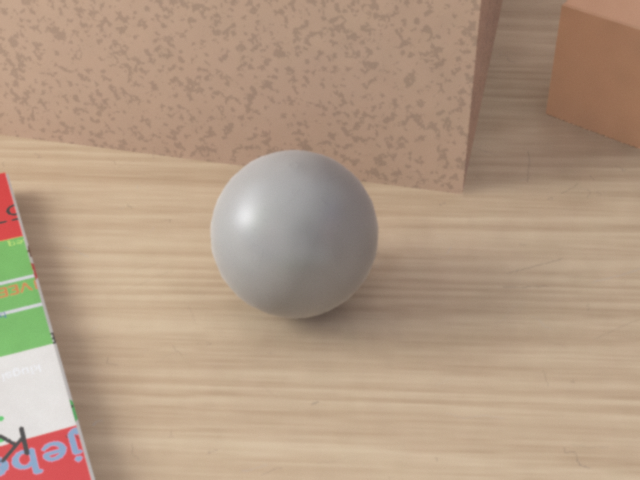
Which object, pixel column 370, row 144 or pixel column 264, row 170, has more distance to the camera?

Pixel column 370, row 144

What depth would a depth sensor at the camera report for pixel column 81, row 375? Round it.

About 36 cm

distance from camera to the ball at column 294, row 234? Round it.

About 35 cm

So how far away from us is pixel column 262, row 449 in this picture? Round it.

About 34 cm

Which one is more in the foreground, pixel column 253, row 192 or pixel column 189, row 246?

Pixel column 253, row 192

How far is pixel column 444, row 85 from where the picture was taken? Round it.

About 41 cm

